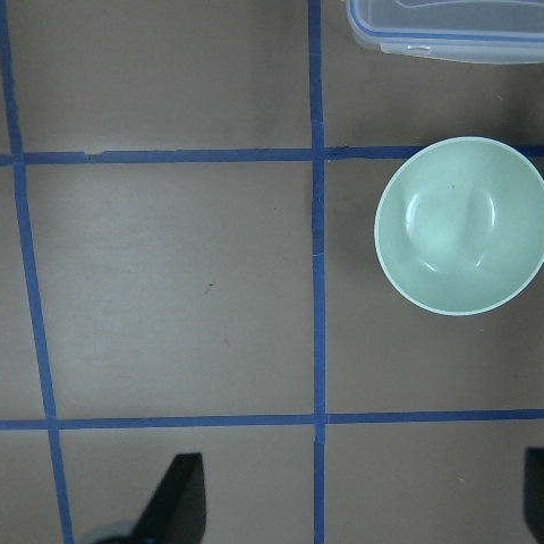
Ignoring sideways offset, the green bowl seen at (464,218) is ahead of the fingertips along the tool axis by 0.287m.
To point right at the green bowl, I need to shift 0.104m right and 0.075m up.
